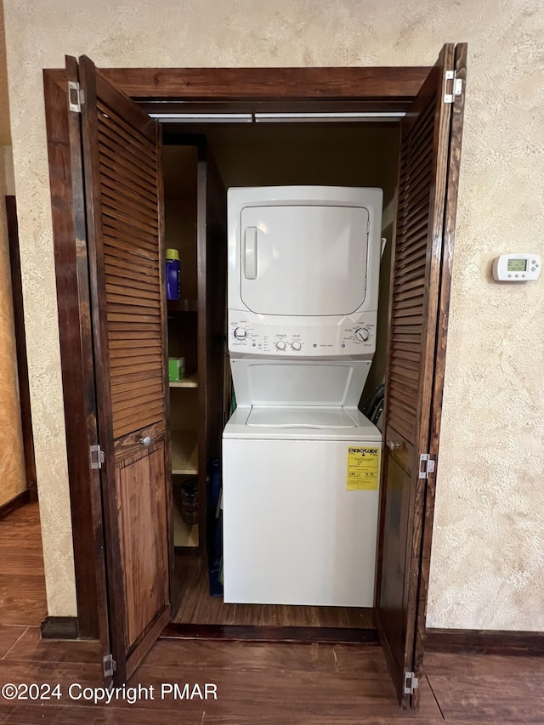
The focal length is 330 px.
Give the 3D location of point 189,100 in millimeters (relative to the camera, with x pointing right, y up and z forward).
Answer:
(-299, 944, 1174)

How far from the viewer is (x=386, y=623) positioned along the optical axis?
1.33 m

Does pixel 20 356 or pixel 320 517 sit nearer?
pixel 320 517

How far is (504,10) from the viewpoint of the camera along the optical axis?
1.10m

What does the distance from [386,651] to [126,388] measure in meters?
1.46

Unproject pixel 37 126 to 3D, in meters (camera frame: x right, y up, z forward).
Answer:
(-0.85, 0.86, 1.18)

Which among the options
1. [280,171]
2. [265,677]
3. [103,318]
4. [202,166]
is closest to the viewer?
[103,318]

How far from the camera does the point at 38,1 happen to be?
1.14 meters

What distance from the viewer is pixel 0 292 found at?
2238 mm

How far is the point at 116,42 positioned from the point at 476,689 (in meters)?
2.73

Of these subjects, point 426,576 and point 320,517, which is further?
point 320,517

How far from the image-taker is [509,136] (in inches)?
45.4

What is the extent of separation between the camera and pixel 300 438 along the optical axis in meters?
1.44

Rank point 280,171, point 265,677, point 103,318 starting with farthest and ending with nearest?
point 280,171
point 265,677
point 103,318

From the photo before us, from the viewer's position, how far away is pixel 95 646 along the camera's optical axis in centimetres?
139

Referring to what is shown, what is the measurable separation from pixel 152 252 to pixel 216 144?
47.1 inches

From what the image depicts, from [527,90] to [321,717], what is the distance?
2302mm

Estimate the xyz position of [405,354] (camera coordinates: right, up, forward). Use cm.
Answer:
(49, 3, 119)

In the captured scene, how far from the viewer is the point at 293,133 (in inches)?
77.0

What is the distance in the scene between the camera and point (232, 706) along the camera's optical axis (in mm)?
1161

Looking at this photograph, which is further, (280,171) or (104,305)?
(280,171)

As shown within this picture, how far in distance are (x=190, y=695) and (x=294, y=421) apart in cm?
109

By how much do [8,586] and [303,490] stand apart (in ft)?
5.38
